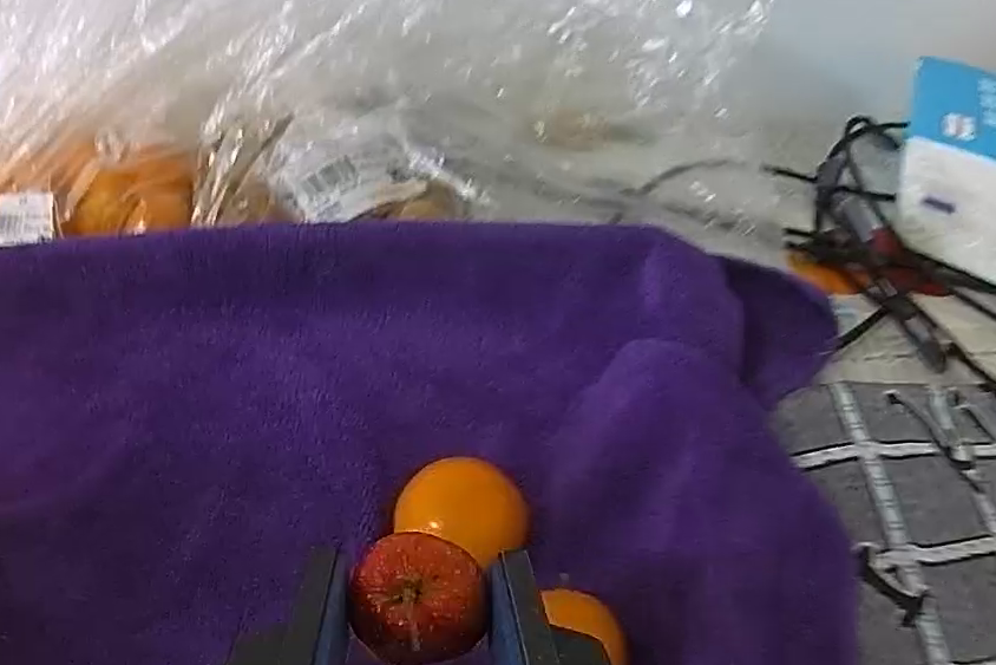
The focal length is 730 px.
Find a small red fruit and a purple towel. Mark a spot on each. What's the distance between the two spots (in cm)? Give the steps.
Small red fruit: at (419, 604), depth ~ 10.6 cm
Purple towel: at (157, 417), depth ~ 24.7 cm
Difference in the image plane ~ 9.5 cm
Depth difference = 24.7 - 10.6 = 14.1 cm
Total distance = sqrt(difference in the image plane**2 + depth difference**2) = sqrt(9.5**2 + 14.1**2) = 17.0 cm
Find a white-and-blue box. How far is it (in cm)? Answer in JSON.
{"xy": [990, 188], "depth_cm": 22.7}
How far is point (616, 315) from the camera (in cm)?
23.7
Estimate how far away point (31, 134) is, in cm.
33.4
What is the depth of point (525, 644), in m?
0.089
